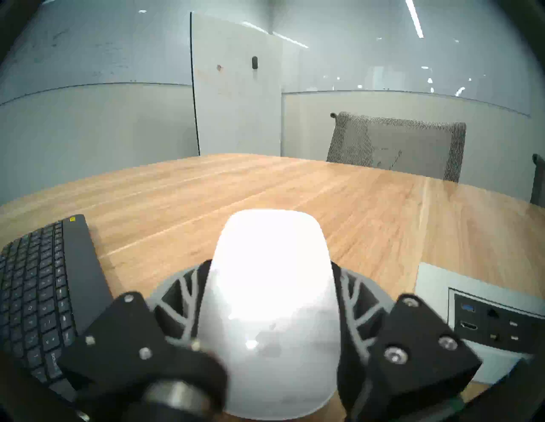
- Which is farther away in this picture, the mouse at (271, 295) or point (374, 99)?
- The farther one is point (374, 99).
- Which is farther away in this picture, point (329, 28) or point (215, 348)?
- The farther one is point (329, 28).
- Which is farther away in this picture, point (271, 215) or point (232, 81)?
- The farther one is point (232, 81).
- Which is farther away in this picture, point (296, 232) or point (399, 68)?
- The farther one is point (399, 68).
